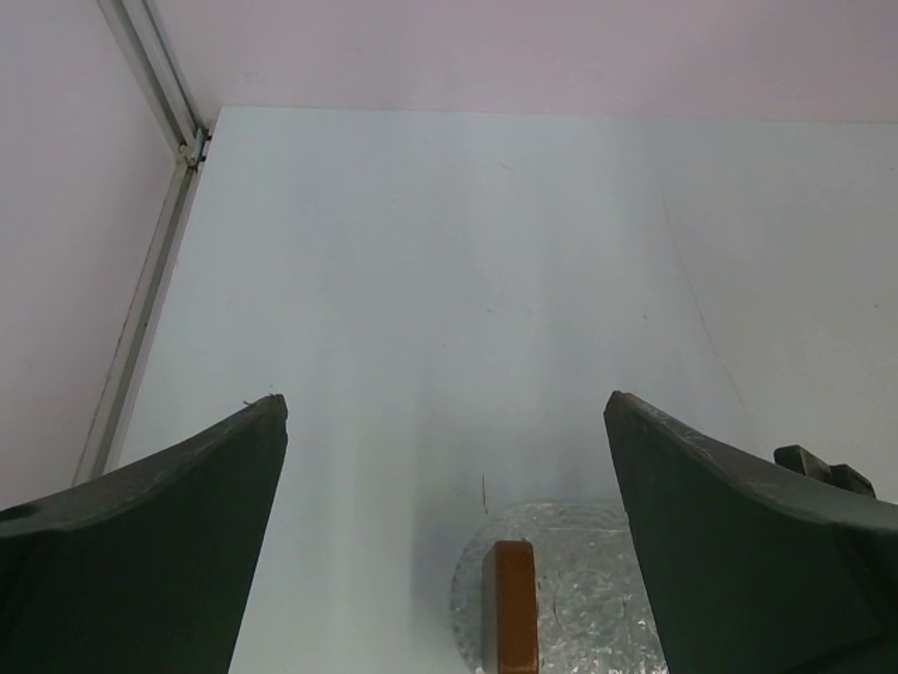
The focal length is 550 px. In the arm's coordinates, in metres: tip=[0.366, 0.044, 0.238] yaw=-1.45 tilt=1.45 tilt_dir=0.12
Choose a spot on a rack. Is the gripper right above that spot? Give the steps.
Rack: pixel (803, 461)
Going straight down, the gripper lands at: (442, 563)
Offset right in the image ≈ 0.151 m
Offset up in the image ≈ 0.015 m
Image right, in the arm's axes = (cos(yaw), sin(yaw)) = (cos(-1.45), sin(-1.45)) = (0.121, -0.993)
Image up, in the arm's axes = (-sin(yaw), cos(yaw)) = (0.993, 0.121)
Move = offset right × image right + offset up × image up = 0.151 × (0.121, -0.993) + 0.015 × (0.993, 0.121) = (0.033, -0.148) m
New position = tip + move = (0.366, 0.044) + (0.033, -0.148) = (0.399, -0.104) m
Distance to move = √(0.033² + (-0.148)²) = 0.152 m
Lined up (within 0.02 m)? 0.152 ≥ 0.02, so no
